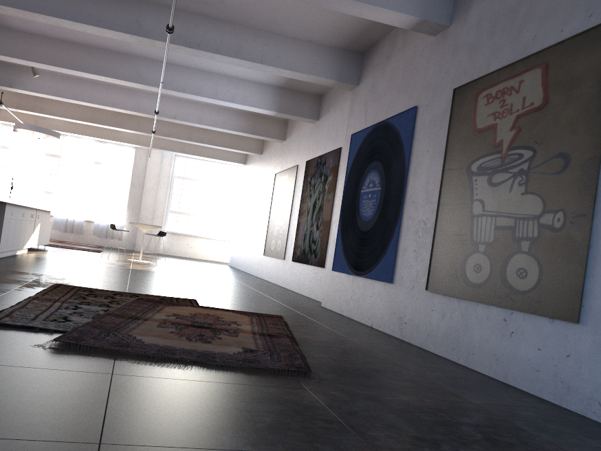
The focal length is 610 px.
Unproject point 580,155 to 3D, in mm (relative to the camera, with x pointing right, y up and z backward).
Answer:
(1990, 500, -4314)

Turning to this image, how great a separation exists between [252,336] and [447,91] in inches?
134

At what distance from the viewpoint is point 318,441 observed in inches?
102

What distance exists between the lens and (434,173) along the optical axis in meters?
6.51

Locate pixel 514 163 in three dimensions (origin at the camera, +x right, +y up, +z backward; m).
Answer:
(1.79, 0.52, -5.08)

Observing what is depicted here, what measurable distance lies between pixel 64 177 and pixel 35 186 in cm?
101

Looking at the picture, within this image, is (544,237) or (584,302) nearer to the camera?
(584,302)

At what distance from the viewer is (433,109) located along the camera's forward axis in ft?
22.2

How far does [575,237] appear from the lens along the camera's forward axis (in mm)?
4223

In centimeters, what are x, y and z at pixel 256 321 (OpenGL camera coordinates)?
(-45, -98, -619)

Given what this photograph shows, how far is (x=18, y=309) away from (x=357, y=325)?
13.0 feet

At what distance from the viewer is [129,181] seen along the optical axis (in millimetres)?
22478

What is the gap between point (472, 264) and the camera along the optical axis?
5.47 meters

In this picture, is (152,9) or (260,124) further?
(260,124)

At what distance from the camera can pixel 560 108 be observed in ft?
15.1

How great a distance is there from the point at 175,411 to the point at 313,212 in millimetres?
9046

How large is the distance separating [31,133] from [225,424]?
44.0 feet

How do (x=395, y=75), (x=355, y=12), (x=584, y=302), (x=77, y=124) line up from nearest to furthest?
(x=584, y=302) < (x=355, y=12) < (x=395, y=75) < (x=77, y=124)

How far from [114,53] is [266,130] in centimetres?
458

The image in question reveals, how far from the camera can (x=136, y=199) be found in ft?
73.6

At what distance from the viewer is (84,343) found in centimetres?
384

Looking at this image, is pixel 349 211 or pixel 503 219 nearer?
pixel 503 219

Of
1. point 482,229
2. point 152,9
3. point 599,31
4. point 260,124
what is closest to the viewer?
point 599,31
